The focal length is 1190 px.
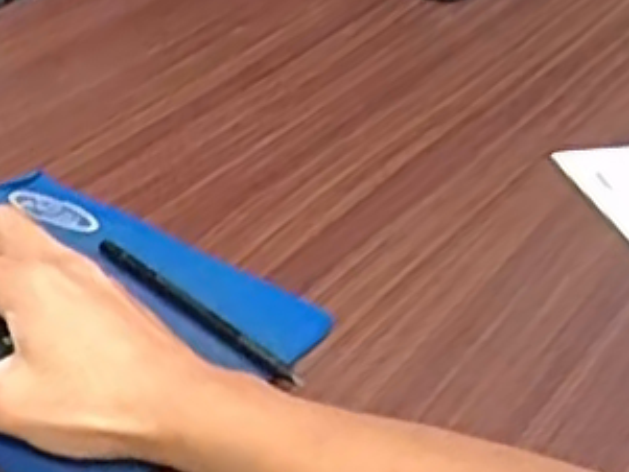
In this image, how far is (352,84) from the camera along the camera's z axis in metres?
0.793

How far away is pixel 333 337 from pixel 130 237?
0.124 meters

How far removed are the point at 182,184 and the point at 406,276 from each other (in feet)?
0.493

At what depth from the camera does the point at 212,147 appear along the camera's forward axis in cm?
70.3

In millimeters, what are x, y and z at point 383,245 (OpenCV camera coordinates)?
(34, 5, 615)

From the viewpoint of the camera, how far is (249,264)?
1.944ft

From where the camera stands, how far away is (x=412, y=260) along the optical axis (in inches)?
23.59

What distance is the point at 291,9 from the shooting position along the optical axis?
88.3 centimetres

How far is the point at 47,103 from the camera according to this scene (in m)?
0.756

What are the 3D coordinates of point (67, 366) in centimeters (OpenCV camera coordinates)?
(-9.4, 4.9, 44.1)

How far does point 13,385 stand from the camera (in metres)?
0.436

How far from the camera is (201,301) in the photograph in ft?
1.831

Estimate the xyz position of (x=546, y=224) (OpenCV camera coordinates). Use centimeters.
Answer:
(12.2, -0.5, 64.8)

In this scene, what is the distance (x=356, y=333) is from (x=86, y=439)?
16.1 centimetres

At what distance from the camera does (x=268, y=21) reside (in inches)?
33.86
